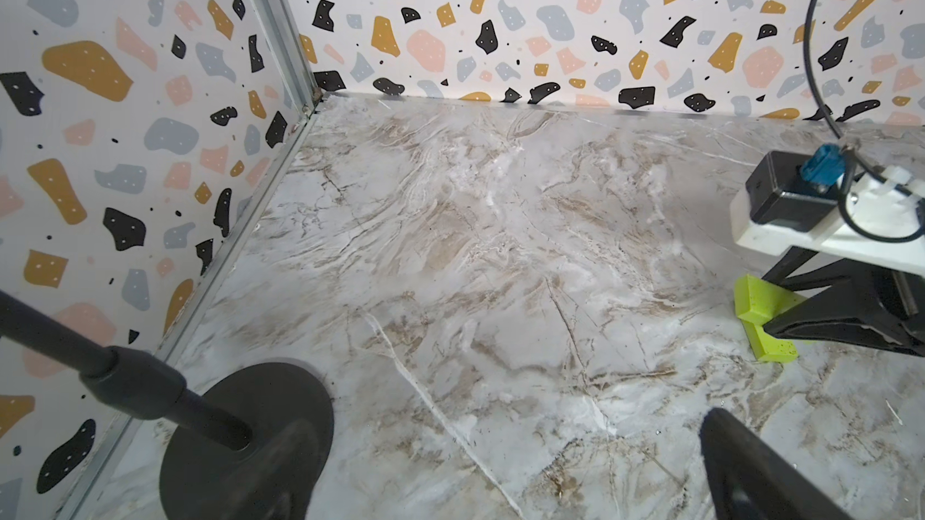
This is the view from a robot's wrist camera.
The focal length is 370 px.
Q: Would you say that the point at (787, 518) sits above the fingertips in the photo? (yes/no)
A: No.
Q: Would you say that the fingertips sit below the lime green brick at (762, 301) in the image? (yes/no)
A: Yes.
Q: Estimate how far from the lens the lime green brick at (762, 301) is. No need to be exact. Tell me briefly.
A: Estimated at 27 cm.
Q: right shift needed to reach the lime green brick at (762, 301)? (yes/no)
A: yes
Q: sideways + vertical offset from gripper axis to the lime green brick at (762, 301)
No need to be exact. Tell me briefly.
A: Move the gripper 19 cm right and 8 cm down.
